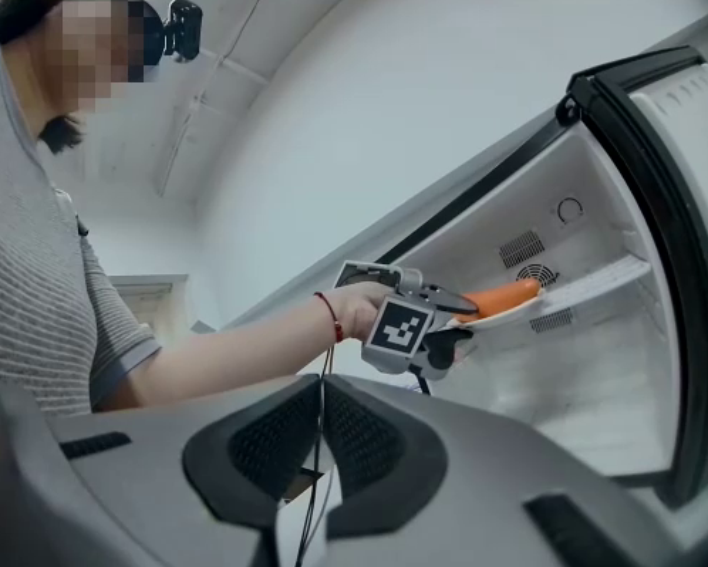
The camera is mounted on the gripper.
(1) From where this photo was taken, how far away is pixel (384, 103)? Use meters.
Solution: Approximately 0.946 m
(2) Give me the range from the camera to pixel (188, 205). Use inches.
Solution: Approximately 89.0 in
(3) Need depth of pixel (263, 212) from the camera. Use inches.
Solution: Approximately 60.0 in
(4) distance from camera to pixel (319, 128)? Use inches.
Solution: Approximately 46.5 in
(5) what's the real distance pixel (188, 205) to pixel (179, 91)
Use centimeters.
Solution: Approximately 147.5 cm
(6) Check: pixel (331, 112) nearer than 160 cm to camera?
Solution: Yes
